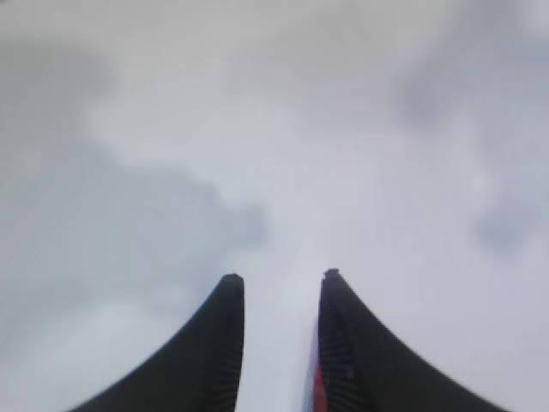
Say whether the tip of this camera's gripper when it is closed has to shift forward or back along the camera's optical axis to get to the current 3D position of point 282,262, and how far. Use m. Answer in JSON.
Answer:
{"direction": "forward", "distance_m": 0.103}

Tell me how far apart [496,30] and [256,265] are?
0.20m

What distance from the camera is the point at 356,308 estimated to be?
9.6 centimetres

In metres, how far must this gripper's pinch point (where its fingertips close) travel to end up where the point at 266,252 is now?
0.10

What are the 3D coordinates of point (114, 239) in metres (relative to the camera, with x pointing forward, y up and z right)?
(0.214, -0.024, -0.081)

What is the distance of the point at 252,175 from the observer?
227mm

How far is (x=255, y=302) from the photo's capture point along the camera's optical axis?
0.719 feet

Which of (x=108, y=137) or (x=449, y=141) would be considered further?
(x=449, y=141)

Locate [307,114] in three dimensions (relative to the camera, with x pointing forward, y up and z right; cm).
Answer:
(23.5, 4.3, 1.8)

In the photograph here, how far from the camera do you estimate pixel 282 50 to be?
23.8 cm

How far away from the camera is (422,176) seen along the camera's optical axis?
9.39 inches

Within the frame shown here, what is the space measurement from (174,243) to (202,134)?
59 millimetres

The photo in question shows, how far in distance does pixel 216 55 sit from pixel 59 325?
0.16m

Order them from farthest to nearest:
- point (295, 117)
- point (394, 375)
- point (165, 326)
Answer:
1. point (295, 117)
2. point (165, 326)
3. point (394, 375)

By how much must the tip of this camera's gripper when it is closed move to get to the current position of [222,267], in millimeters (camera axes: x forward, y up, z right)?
(99, -7, -29)

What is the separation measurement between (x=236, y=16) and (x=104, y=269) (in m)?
0.15

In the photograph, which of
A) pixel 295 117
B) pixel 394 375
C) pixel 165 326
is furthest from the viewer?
pixel 295 117

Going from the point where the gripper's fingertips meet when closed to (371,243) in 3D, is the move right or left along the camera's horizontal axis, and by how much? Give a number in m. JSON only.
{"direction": "right", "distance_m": 0.051}

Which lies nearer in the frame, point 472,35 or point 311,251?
point 311,251

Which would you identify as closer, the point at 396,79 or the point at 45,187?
the point at 45,187

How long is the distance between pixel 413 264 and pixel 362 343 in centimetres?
16.2

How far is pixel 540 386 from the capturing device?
235mm

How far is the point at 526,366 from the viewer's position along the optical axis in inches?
9.25

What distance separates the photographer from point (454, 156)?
0.24 metres

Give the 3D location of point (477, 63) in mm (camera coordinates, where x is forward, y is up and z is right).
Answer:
(251, 76, 119)

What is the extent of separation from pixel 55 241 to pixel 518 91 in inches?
10.61

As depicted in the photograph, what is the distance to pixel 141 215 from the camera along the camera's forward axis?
217 millimetres
